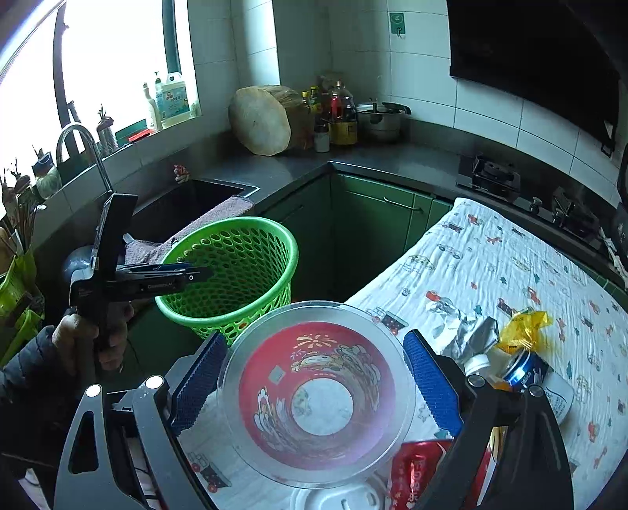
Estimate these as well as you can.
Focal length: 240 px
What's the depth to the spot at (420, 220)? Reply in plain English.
743 mm.
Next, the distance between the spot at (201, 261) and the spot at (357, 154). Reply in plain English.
683 mm or so.
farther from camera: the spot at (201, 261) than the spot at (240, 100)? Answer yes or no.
No.
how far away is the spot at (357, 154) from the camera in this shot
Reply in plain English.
About 844 mm from the camera.
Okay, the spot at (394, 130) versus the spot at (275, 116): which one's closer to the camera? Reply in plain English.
the spot at (275, 116)
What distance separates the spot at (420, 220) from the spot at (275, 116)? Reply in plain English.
Roughly 620 mm in a straight line.
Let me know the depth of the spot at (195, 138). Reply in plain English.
I'd estimate 826 mm.
